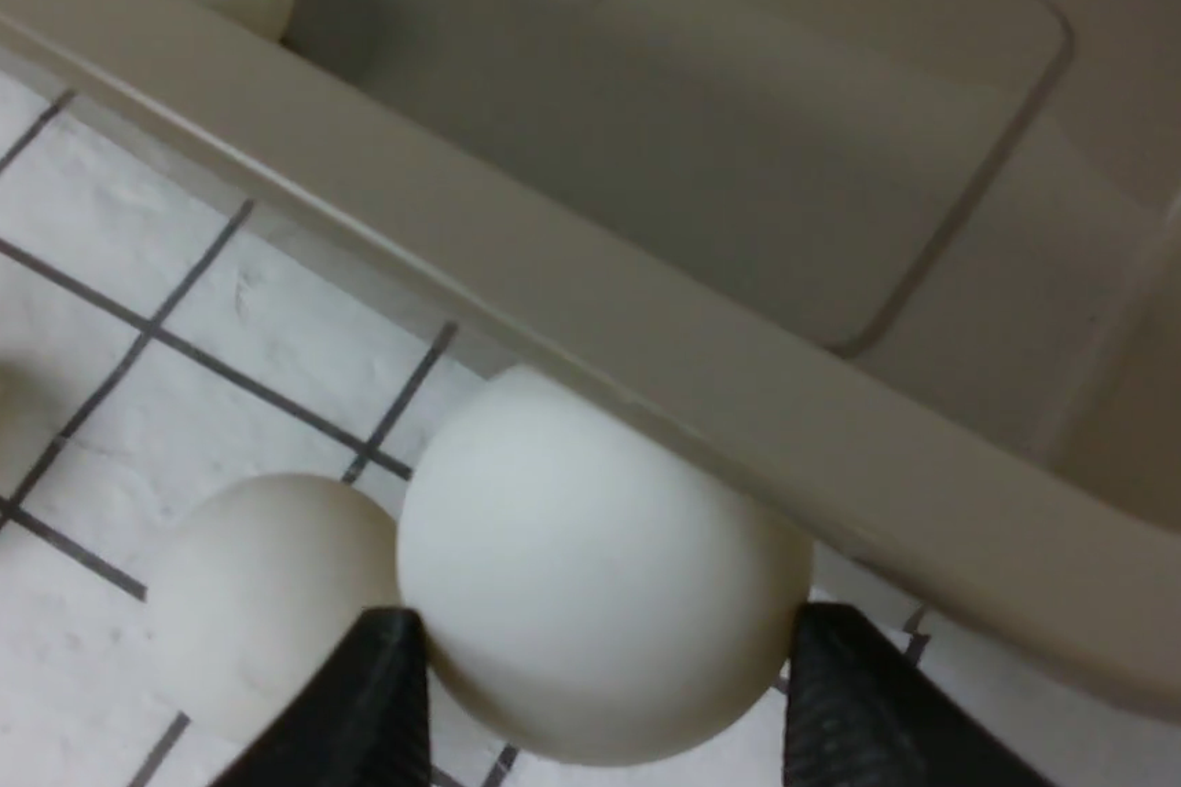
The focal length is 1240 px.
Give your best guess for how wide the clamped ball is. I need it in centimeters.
4cm
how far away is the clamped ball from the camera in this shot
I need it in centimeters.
11cm
